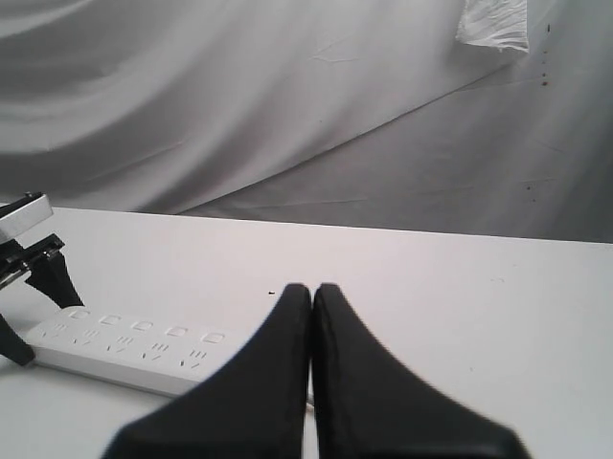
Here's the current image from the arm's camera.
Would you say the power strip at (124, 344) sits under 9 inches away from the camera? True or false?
false
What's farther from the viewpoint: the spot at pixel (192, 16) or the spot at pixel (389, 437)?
spot at pixel (192, 16)
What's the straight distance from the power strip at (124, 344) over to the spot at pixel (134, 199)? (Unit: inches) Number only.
46.8
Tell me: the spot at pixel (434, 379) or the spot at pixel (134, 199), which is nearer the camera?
spot at pixel (434, 379)
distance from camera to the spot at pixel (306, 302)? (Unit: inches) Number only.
4.1
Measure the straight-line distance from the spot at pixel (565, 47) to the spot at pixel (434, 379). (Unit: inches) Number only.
35.0
